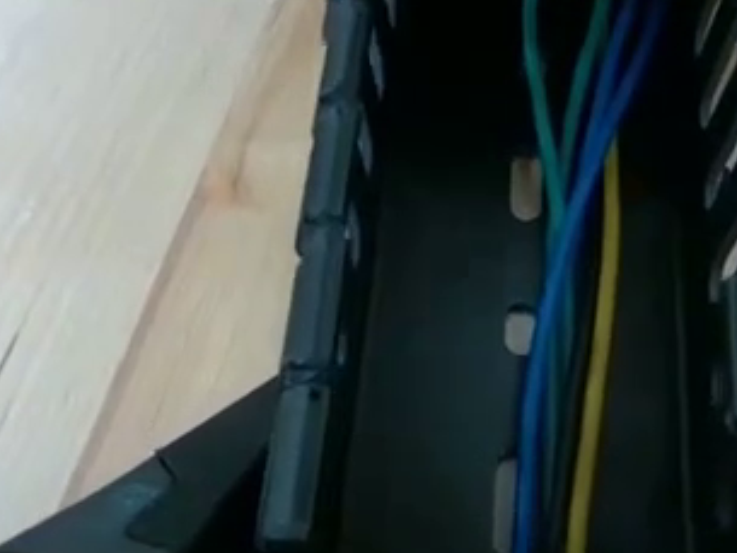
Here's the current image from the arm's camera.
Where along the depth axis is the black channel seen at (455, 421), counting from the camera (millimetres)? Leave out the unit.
103
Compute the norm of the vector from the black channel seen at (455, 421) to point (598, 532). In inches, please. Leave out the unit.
0.9
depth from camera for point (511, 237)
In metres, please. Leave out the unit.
0.112
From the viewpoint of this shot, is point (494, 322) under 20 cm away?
Yes
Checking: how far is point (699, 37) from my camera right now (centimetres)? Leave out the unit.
10.6
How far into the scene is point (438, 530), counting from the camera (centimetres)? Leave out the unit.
9.8
